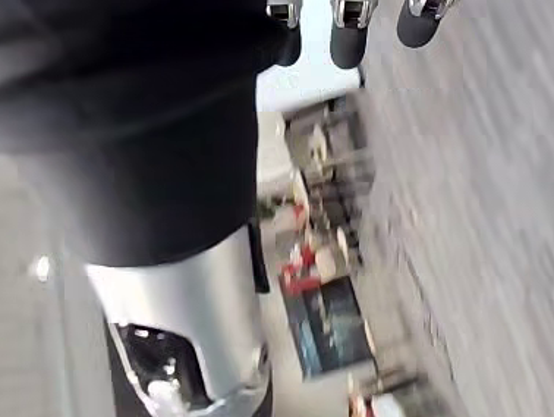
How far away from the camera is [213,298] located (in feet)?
0.39

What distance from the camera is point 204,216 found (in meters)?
0.07

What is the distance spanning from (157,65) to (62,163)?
20mm

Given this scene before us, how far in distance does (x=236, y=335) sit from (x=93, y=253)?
69 millimetres

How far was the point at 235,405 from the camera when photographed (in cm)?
14.9

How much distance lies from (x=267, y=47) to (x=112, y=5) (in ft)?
0.07

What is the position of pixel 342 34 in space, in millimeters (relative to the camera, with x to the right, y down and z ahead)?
(29, -79, 194)

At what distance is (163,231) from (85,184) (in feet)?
0.05

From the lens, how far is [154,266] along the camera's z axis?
0.08 m

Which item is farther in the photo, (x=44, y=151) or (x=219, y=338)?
(x=219, y=338)

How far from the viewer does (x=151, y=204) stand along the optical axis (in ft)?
0.22

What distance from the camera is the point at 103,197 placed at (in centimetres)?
6.3

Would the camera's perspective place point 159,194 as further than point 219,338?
No

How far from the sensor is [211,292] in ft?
0.38

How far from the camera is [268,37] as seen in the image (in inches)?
2.25

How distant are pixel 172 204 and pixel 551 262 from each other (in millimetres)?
1727

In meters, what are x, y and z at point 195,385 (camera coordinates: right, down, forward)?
(-0.024, 0.052, 0.139)

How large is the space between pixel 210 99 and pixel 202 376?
0.10 meters

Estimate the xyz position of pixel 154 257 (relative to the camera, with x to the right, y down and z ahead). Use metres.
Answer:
(-0.020, 0.008, 0.074)

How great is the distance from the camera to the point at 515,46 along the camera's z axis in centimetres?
129.2

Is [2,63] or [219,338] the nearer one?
[2,63]
